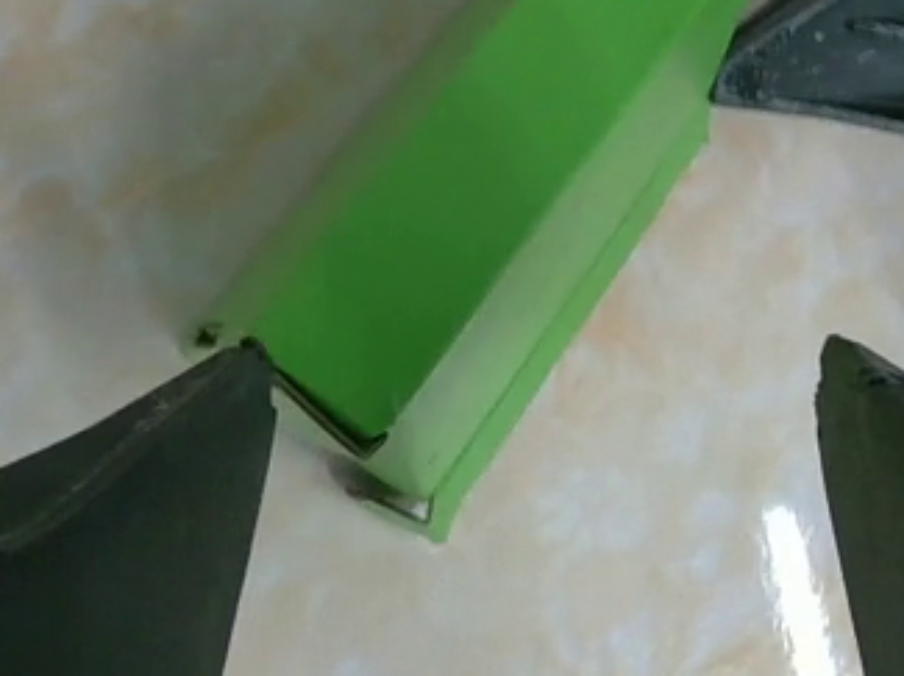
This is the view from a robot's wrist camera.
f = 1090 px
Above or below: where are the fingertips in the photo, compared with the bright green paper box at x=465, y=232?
below
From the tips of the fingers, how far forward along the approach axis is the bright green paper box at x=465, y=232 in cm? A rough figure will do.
3 cm
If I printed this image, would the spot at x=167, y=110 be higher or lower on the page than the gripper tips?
higher
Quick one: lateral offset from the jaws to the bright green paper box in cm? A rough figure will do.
1 cm to the left
